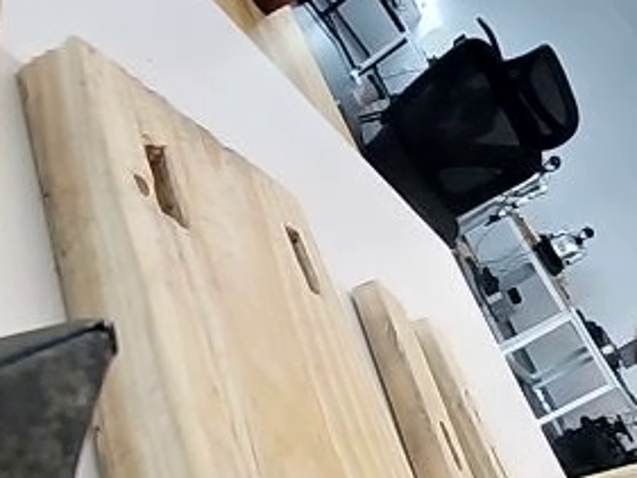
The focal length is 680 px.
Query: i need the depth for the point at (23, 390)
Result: 7 centimeters
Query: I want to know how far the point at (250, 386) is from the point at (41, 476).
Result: 12 centimeters
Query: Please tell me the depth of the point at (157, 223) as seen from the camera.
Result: 21 centimeters
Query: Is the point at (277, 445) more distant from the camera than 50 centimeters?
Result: no
